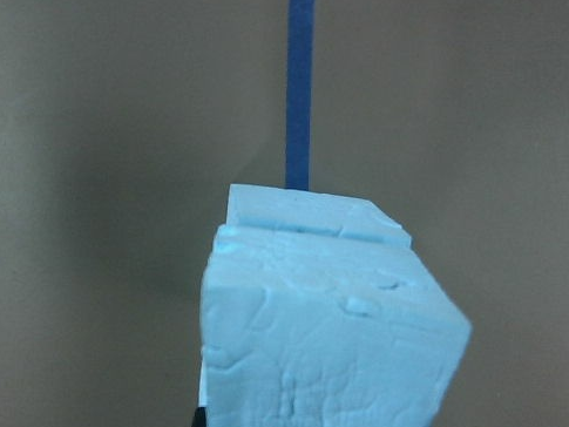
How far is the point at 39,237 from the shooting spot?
230 millimetres

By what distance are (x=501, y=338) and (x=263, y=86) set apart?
164 millimetres

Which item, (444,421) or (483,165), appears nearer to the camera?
(483,165)

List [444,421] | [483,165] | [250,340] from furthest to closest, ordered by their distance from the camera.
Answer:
[444,421], [483,165], [250,340]

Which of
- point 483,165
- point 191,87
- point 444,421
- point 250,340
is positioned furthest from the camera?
point 444,421

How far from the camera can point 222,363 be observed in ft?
0.404

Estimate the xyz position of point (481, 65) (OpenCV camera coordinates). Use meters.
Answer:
(0.081, -0.061, 0.231)

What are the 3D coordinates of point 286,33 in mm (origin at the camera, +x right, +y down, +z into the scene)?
(1, -71, 220)

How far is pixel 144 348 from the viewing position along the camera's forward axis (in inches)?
9.74

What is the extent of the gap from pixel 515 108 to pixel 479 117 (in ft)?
0.052

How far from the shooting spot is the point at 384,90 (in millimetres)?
229

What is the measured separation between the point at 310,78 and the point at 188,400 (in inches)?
6.25

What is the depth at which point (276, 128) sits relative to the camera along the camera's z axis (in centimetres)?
22.9

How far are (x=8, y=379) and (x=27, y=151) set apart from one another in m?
0.107

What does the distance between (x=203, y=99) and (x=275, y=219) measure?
0.072 m

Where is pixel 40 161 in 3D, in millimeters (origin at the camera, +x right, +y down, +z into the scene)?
(-101, -22, 222)

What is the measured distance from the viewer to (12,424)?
250 mm

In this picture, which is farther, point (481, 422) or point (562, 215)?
point (481, 422)

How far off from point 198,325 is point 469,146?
14.4 centimetres

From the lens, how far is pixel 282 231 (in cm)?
16.9

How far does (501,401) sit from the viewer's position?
0.273 m

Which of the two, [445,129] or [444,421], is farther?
[444,421]

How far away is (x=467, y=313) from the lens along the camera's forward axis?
0.851ft
